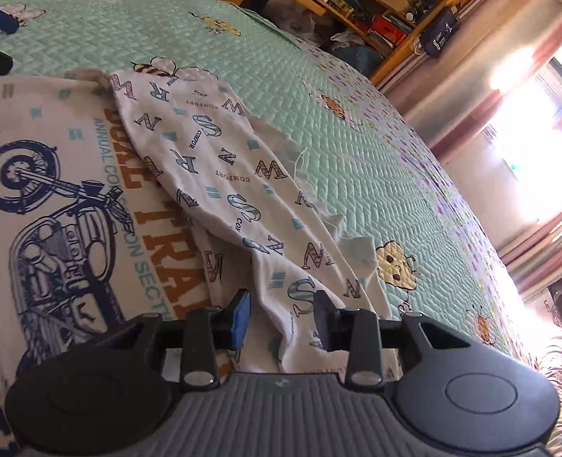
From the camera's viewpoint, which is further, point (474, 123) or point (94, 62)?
point (474, 123)

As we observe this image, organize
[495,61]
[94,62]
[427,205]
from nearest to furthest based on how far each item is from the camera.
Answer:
1. [94,62]
2. [427,205]
3. [495,61]

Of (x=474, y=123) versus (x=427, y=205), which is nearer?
(x=427, y=205)

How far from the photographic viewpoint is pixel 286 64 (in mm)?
590

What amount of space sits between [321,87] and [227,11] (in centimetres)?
36.6

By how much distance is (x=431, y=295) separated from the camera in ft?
1.201

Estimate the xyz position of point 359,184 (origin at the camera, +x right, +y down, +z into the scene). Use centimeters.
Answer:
(11.8, -6.7, 41.5)

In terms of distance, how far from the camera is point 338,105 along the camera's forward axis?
62.8 cm

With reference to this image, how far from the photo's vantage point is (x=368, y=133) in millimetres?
645

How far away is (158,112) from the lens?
213mm

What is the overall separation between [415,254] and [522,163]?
93.91 inches

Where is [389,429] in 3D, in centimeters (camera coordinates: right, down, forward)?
(2.1, 3.9, 4.2)

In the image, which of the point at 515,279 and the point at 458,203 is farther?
the point at 515,279

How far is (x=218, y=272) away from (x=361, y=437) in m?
0.141

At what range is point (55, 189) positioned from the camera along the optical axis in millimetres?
135

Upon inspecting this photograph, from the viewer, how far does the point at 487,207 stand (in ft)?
5.865

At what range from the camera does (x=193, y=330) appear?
0.267 feet

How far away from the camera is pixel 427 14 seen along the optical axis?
55.71 inches

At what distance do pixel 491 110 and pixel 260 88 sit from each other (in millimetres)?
2053

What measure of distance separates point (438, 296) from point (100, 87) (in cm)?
50.4

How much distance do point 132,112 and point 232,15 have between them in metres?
0.660

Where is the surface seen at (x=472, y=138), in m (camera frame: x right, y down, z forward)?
(1.424, -0.673, 1.691)

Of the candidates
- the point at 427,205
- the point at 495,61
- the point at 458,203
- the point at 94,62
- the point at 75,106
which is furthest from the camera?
the point at 495,61
